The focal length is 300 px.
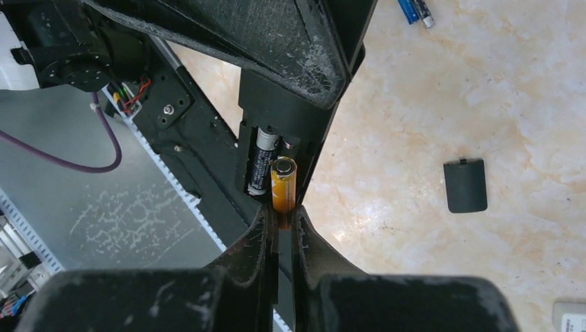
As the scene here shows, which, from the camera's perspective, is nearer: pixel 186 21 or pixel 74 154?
pixel 186 21

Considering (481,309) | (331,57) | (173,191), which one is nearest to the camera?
(481,309)

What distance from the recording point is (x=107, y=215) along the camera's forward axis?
494 mm

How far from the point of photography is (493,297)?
3.2 cm

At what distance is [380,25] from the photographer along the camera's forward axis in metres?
0.31

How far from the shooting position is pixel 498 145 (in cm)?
30.4

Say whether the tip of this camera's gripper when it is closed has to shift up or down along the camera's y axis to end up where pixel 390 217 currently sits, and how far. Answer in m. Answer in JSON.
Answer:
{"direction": "down", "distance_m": 0.039}

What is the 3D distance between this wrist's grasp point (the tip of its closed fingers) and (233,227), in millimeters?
293

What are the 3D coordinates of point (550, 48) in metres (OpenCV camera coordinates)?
(0.236, -0.109, 0.271)

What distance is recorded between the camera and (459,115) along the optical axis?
30.8cm

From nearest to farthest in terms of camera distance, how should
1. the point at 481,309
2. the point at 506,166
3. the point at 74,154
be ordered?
the point at 481,309 → the point at 506,166 → the point at 74,154

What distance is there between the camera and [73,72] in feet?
0.94

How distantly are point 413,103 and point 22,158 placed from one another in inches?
25.35

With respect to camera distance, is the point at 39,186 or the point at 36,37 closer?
the point at 36,37

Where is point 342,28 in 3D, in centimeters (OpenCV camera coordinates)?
(1.4, -4.0, 8.5)

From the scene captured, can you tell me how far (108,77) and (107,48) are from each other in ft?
0.11

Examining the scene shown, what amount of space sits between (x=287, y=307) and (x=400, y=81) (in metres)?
0.34

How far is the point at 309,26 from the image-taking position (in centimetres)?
7.7

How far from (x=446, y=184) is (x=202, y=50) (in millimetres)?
311

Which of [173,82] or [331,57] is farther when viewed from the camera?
[173,82]

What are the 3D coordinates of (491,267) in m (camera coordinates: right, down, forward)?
(0.227, 0.114, 0.338)

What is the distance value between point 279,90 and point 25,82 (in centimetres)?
30.0

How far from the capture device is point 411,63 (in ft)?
1.01

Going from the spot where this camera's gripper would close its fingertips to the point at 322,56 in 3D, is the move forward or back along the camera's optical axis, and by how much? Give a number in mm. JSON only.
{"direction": "back", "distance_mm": 68}

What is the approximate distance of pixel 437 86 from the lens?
0.31 m

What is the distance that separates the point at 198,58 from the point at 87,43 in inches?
4.89

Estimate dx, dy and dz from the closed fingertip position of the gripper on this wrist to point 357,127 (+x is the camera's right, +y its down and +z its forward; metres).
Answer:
(0.078, -0.067, 0.193)
